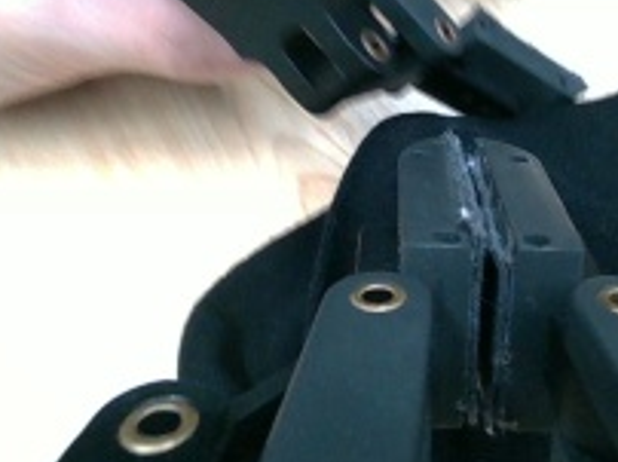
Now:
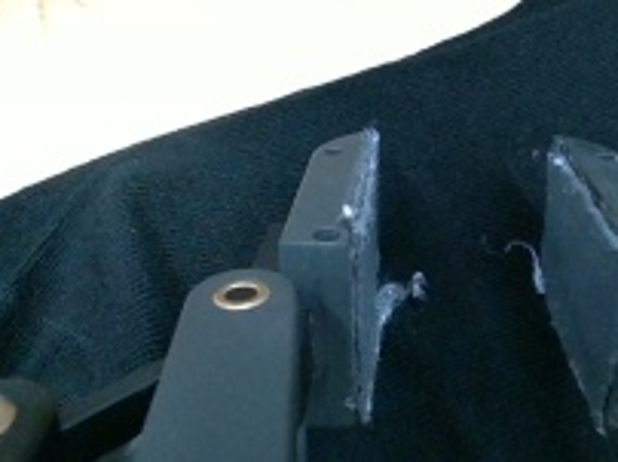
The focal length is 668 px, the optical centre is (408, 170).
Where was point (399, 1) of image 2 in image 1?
hidden
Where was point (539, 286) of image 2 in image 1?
hidden
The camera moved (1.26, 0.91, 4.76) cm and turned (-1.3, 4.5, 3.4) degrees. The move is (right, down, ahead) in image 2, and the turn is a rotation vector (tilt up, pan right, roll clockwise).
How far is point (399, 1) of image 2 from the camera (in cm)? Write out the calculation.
Same point in image 1: hidden, so can't triangulate
Depth ≈ 14.4 cm
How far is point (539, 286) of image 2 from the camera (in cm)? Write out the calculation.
Same point in image 1: hidden, so can't triangulate
Depth ≈ 9.9 cm
